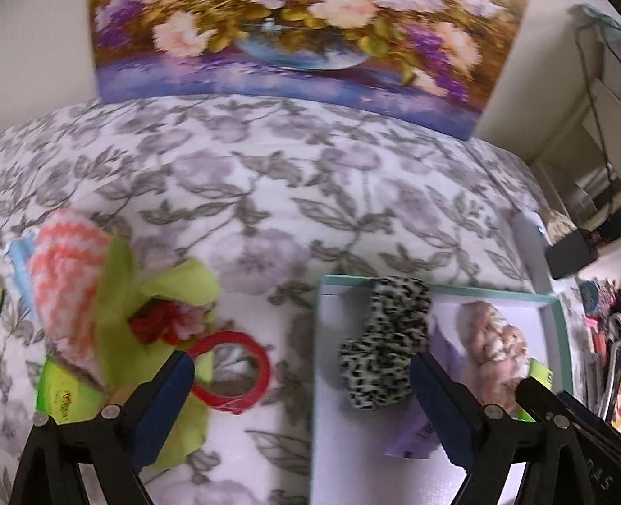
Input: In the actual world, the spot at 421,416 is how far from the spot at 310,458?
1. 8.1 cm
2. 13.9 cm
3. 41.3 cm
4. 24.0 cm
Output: 1
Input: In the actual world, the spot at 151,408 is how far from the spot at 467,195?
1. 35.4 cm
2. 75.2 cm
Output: 1
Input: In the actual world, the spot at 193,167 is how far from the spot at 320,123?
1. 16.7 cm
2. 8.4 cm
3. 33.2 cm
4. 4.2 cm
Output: 1
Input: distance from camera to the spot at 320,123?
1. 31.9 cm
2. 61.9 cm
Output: 1
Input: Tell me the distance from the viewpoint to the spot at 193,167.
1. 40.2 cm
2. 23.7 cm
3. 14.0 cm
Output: 2
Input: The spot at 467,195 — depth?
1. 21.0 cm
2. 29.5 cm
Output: 2
